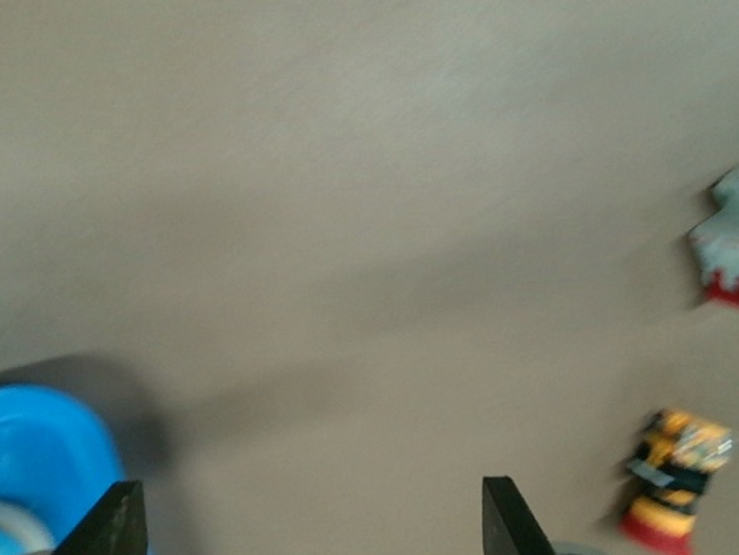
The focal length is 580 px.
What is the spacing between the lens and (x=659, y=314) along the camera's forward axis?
0.327 meters

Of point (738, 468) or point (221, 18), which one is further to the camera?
point (738, 468)

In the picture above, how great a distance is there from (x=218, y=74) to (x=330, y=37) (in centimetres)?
5.4

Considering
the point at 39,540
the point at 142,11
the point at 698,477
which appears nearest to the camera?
the point at 142,11

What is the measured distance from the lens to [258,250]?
270mm

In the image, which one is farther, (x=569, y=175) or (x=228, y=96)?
(x=569, y=175)

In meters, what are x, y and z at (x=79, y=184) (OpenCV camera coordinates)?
(-0.128, -0.041, 0.247)

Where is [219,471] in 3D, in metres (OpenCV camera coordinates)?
(-0.076, 0.098, 0.286)

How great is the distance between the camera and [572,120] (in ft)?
0.965

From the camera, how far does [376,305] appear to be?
288mm

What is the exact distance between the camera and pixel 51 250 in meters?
0.249

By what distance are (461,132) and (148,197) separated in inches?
5.93

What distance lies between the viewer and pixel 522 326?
0.309 metres

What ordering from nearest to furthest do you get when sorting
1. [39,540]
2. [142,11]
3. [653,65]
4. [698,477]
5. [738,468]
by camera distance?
[142,11]
[39,540]
[653,65]
[698,477]
[738,468]

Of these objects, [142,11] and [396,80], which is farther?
[396,80]

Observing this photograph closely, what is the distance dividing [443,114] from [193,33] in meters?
0.120

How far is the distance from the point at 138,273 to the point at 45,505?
0.401ft

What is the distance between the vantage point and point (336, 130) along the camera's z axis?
0.268 m

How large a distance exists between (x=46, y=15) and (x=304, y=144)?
11.9cm

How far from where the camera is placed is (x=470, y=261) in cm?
29.5

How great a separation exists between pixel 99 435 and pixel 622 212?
0.915ft

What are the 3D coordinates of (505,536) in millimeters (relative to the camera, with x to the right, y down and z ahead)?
(29, 56, 124)

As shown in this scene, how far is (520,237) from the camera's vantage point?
0.299 meters
